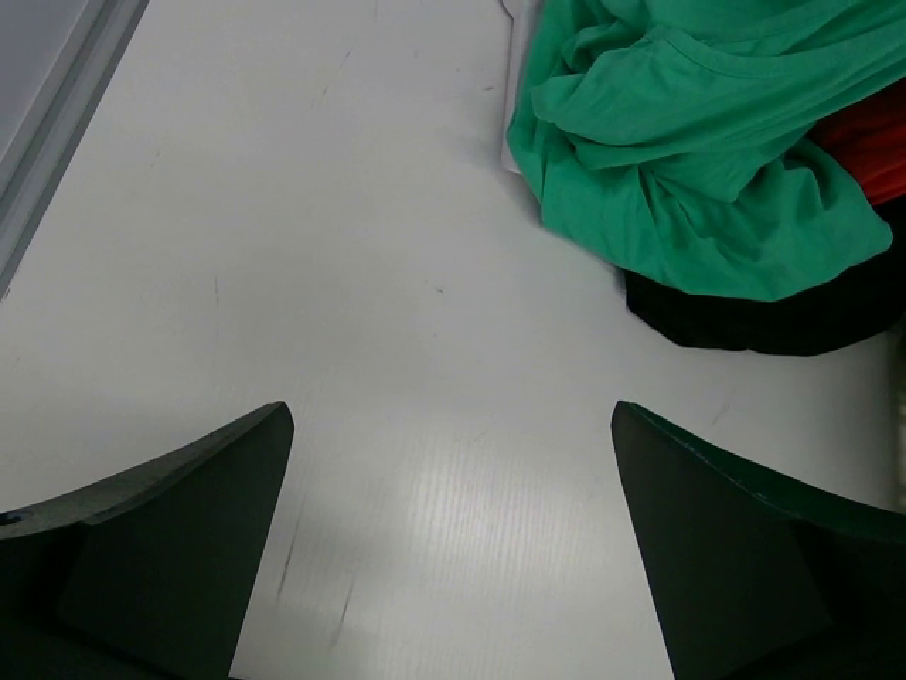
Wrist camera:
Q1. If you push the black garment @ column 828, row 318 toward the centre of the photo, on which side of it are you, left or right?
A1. right

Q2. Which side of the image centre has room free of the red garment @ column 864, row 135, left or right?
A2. left

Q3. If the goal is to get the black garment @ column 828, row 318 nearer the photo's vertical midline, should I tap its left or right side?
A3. right

